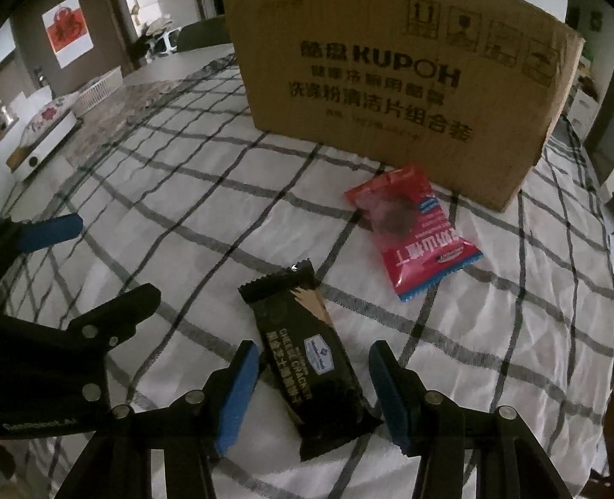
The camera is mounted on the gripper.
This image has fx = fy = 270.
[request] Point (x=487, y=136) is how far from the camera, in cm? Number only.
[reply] 12.3
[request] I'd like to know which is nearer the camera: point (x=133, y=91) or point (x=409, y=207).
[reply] point (x=409, y=207)
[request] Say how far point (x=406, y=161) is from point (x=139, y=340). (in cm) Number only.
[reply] 21.8
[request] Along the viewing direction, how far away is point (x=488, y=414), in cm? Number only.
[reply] 6.0
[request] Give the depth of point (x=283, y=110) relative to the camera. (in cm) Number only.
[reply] 20.2
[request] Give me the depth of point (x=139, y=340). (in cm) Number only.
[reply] 13.4
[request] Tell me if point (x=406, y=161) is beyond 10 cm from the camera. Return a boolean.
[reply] True
